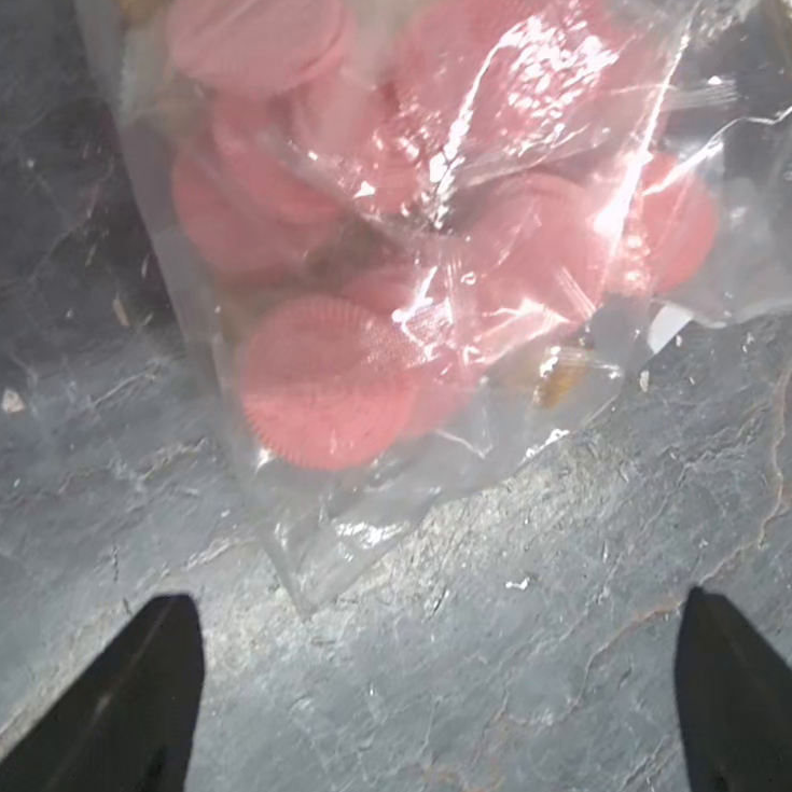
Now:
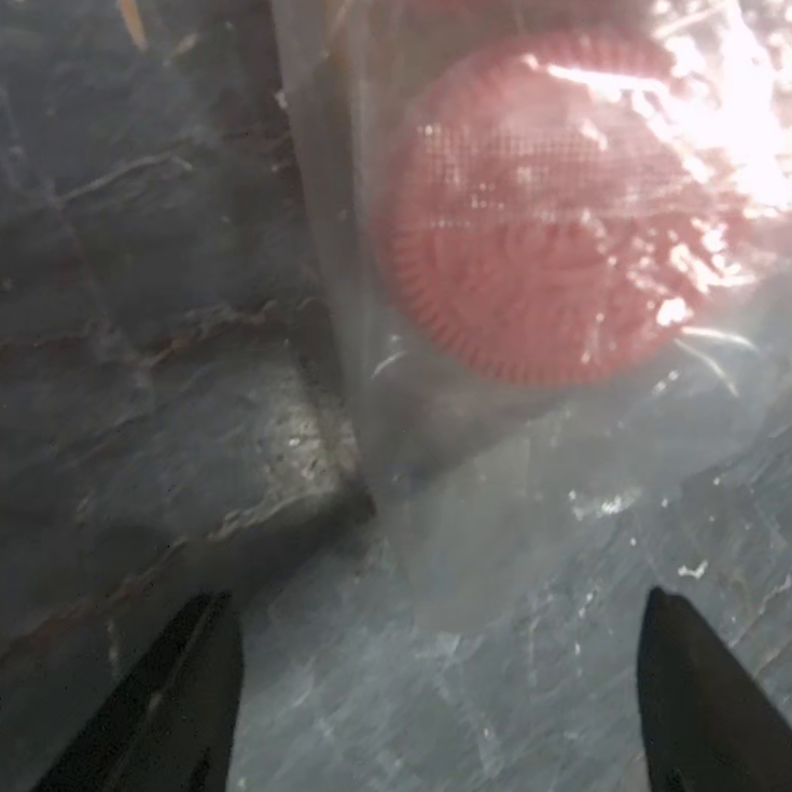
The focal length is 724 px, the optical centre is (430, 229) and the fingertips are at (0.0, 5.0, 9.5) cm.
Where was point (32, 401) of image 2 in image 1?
[86, 502]
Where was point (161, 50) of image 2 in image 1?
[135, 325]
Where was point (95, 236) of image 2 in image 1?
[110, 418]
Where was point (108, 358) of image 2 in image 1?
[122, 477]
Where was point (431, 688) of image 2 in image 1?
[328, 660]
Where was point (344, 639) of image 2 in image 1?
[267, 626]
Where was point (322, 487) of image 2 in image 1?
[245, 538]
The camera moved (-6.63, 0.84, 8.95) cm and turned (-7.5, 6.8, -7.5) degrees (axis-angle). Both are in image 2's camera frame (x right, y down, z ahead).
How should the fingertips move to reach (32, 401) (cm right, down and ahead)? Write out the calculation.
In image 1: (86, 502)
Lens distortion: small
Without the rotation = (86, 502) rotated by (7.5, -6.8, 7.5) degrees = (-39, 360)
Parallax in x = -39 − 32 = -71 px
Pixels from centre = -39 − 430 = -469 px
Depth = (focal length × move right − pixels from centre × move ahead) / parallax = (724 × (-6.63) − (-469) × 8.95) / (-71) = (-4800.12 − (-4197.55)) / (-71) = -602.57 / (-71) = 8.5 cm
Right of the camera = (x − centre x) × depth / focal length = (32 − 430) × 8.5 / 724 = -4.7 cm
Down from the camera = (y − centre y) × depth / focal length = (401 − 229) × 8.5 / 724 = 2.0 cm
Offset = (right, down, depth) − fingertips = (-4.7, 2.0, 8.5) − (0.0, 5.0, 9.5) = (-4.7, -3.0, -1.0) cm
Between the fingers? no
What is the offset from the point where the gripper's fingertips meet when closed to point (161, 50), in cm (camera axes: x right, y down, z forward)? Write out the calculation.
In image 1: (135, 325)
Lens distortion: small, but non-square pixels can throw off triangulation
Estimated depth ≈ 8.9 cm
Right of the camera = (x − centre x) × depth / focal length = (161 − 430) × 8.9 / 724 = -3.3 cm
Down from the camera = (y − centre y) × depth / focal length = (50 − 229) × 8.9 / 724 = -2.2 cm
Offset = (right, down, depth) − fingertips = (-3.3, -2.2, 8.9) − (0.0, 5.0, 9.5) = (-3.3, -7.2, -0.6) cm
Between the fingers? no
